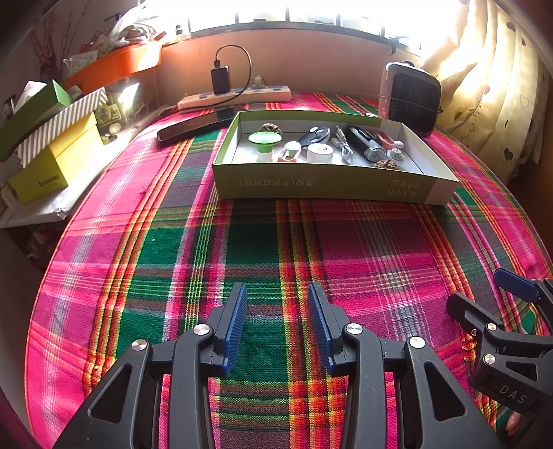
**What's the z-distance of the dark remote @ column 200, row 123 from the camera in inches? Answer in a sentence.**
I'd estimate 11.5 in.

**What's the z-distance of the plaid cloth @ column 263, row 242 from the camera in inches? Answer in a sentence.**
I'd estimate 6.1 in.

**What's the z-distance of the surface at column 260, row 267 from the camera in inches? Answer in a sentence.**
I'd estimate 5.5 in.

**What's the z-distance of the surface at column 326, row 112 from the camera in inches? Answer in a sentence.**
I'd estimate 9.7 in.

